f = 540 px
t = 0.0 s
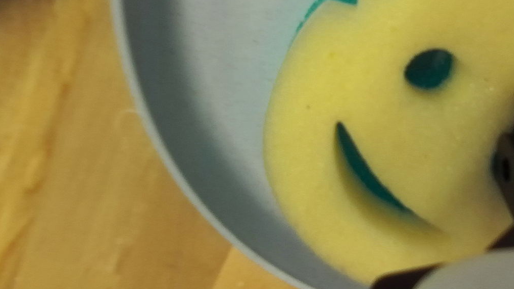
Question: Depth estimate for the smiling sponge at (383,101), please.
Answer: 5.5 inches

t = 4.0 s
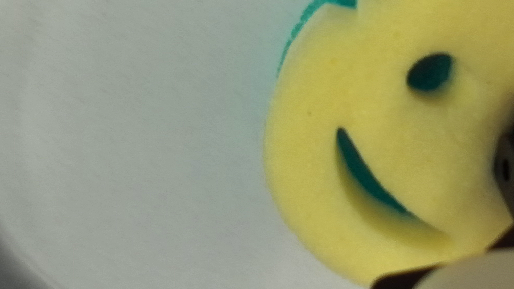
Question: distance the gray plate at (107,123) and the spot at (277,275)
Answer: 3.6 inches

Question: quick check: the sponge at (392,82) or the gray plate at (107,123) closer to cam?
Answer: the sponge

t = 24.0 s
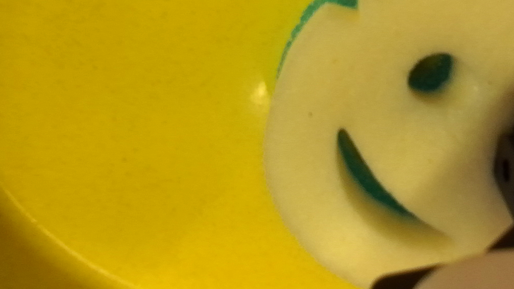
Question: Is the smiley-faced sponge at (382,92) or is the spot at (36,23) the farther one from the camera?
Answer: the spot at (36,23)

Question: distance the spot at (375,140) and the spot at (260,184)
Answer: 2.6 inches

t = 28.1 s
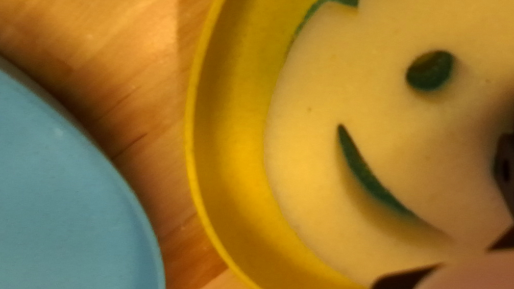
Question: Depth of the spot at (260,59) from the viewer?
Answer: 6.9 inches

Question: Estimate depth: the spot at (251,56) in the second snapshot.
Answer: 6.9 inches

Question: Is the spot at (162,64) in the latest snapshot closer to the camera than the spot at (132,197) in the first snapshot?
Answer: yes

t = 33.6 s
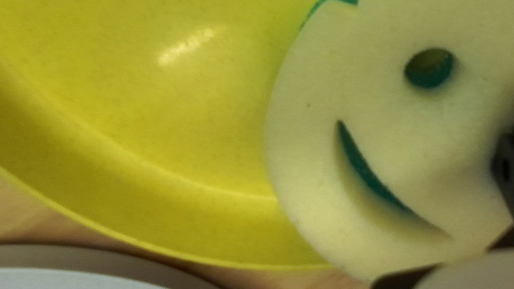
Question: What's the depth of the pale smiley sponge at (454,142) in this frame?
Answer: 5.8 inches

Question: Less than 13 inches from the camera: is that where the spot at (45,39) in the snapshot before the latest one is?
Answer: yes

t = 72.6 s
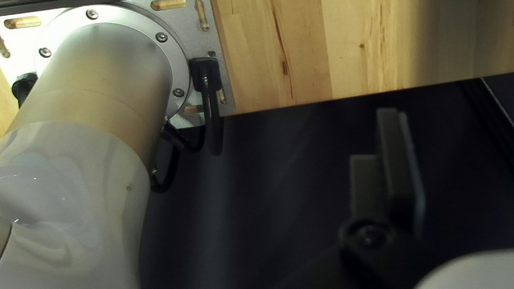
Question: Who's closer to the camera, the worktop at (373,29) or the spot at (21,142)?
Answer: the spot at (21,142)

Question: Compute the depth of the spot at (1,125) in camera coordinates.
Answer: 21.2 inches

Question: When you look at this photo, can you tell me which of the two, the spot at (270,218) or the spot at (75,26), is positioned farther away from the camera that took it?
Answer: the spot at (270,218)

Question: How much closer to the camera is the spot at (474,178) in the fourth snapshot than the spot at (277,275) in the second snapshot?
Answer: 2.9 inches

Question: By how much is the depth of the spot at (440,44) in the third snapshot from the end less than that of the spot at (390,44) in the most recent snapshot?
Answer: 13.7 inches

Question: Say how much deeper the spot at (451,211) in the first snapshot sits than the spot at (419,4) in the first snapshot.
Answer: 0.9 inches

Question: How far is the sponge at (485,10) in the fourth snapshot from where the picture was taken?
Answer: 5.2 inches

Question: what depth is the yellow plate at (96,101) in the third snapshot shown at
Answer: 7.1 inches

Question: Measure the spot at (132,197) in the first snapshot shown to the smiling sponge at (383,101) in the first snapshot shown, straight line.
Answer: 4.1 inches

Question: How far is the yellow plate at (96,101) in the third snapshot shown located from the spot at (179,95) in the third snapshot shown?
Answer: 1.0 inches

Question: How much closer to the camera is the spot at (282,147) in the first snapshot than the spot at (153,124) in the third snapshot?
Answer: 1.6 inches

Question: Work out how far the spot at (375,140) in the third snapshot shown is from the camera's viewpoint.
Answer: 5.7 inches

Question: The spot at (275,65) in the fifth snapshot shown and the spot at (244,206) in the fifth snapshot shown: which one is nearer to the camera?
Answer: the spot at (275,65) in the fifth snapshot shown

